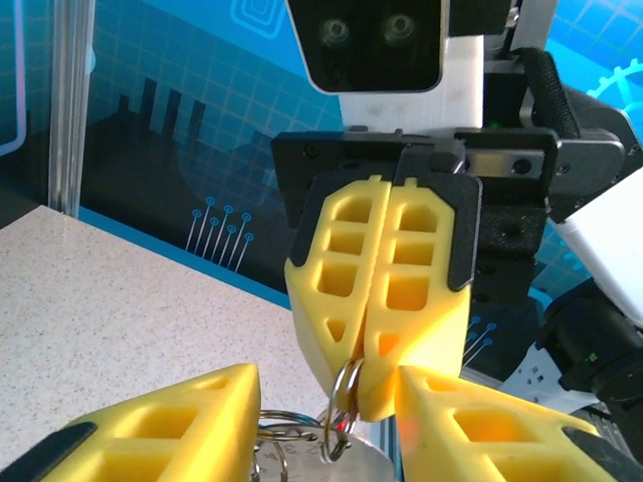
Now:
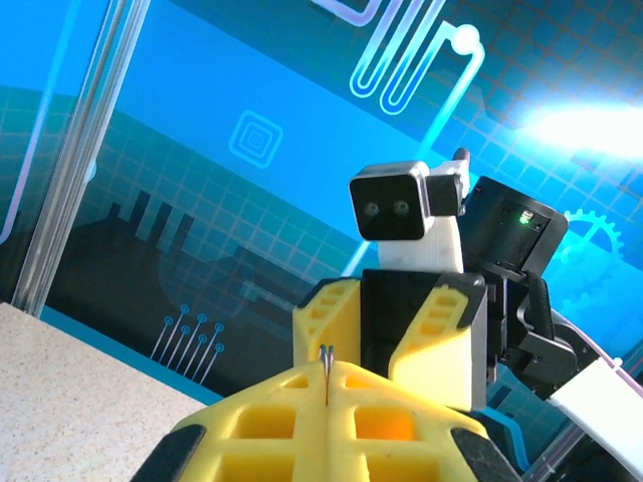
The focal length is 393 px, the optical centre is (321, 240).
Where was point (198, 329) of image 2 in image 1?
[226, 220]
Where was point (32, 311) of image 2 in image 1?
[69, 212]
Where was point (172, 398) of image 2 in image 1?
[210, 285]
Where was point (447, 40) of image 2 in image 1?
out of view
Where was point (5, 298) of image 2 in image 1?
[41, 201]
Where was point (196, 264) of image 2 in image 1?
[215, 154]
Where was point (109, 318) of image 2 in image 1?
[140, 215]
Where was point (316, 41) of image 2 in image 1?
out of view
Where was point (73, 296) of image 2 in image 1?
[103, 195]
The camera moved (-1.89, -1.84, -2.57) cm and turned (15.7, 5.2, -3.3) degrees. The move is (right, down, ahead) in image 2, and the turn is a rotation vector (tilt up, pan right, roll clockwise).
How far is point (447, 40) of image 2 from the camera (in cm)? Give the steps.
Same point in image 1: out of view, so can't triangulate
Depth ≈ 57.2 cm
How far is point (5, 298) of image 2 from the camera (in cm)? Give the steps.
Same point in image 1: (41, 201)
Lens distortion: small
Without the rotation = (41, 201) rotated by (-15.7, -5.2, 3.3) degrees = (-18, 292)
Shift in x = -18 − 5 = -23 px
Pixels from centre = -18 − 321 = -339 px
Depth = (focal length × move right − pixels from centre × move ahead) ÷ shift = (393 × (-1.89) − (-339) × (-2.57)) ÷ (-23) = (-742.77 − 871.23) ÷ (-23) = -1614 ÷ (-23) = 70.2 cm
